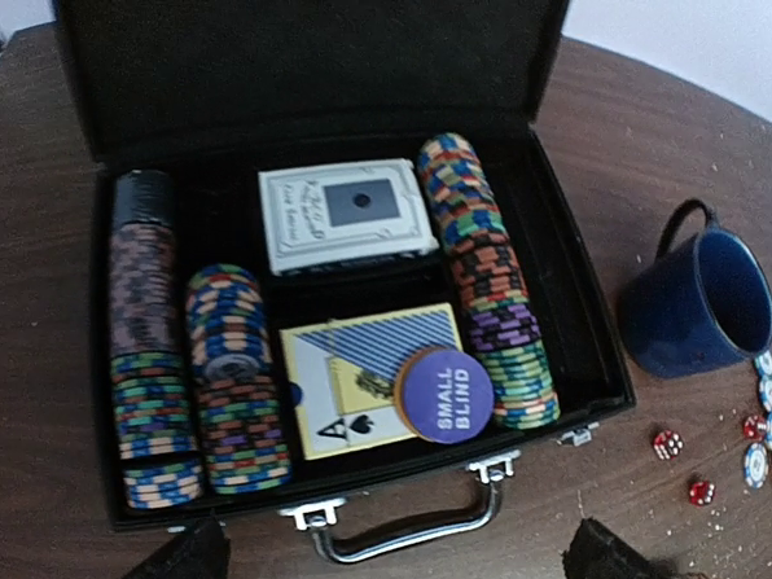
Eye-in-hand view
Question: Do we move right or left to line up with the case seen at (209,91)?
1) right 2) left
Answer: 2) left

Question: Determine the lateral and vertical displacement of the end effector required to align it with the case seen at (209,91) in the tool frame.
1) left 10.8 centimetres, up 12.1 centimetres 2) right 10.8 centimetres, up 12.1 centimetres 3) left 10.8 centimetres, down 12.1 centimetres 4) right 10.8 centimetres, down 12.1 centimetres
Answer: 1) left 10.8 centimetres, up 12.1 centimetres

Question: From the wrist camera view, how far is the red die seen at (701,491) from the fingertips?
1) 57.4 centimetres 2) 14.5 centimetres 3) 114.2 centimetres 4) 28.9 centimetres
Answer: 4) 28.9 centimetres

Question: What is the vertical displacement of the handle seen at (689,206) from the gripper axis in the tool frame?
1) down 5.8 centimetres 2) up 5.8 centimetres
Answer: 2) up 5.8 centimetres

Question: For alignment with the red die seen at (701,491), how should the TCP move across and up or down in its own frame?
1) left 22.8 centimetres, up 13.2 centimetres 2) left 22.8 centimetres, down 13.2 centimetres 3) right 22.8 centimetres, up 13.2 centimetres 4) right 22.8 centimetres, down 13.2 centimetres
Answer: 4) right 22.8 centimetres, down 13.2 centimetres

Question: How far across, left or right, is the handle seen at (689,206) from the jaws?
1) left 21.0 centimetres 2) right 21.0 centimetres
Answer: 2) right 21.0 centimetres

